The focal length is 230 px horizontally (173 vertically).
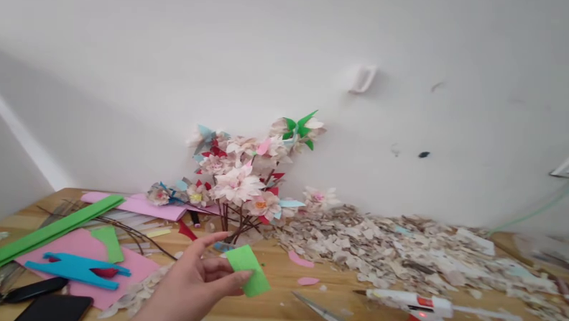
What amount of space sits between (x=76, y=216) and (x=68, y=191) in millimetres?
157

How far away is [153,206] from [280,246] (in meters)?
0.315

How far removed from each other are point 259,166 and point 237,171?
0.293ft

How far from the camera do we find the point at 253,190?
37.0 centimetres

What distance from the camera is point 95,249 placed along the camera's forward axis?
12.75 inches

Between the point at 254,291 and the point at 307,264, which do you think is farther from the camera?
the point at 307,264

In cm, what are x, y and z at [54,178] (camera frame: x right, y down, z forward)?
(-57.6, 5.3, 47.8)

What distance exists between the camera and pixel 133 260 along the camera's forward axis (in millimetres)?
327

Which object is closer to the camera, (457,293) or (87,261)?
(87,261)

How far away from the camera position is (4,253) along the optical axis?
278mm

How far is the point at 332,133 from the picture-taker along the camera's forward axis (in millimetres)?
560

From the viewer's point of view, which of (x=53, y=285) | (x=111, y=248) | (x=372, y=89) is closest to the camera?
(x=53, y=285)

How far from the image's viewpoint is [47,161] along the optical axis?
0.467 meters

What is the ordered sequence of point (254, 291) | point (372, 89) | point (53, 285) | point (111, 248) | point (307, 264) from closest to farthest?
point (254, 291), point (53, 285), point (111, 248), point (307, 264), point (372, 89)

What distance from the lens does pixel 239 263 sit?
21.8 centimetres

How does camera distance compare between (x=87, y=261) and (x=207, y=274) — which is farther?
(x=87, y=261)

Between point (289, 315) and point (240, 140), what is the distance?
393 millimetres

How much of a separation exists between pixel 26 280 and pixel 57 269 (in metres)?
0.041

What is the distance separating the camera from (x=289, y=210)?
1.375 ft

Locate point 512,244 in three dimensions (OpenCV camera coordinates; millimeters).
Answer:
(624, 318, 724)

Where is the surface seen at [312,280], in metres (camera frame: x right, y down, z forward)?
(0.051, 0.287, 0.391)

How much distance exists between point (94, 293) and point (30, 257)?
5.98 inches

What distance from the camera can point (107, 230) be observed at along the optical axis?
1.222 ft
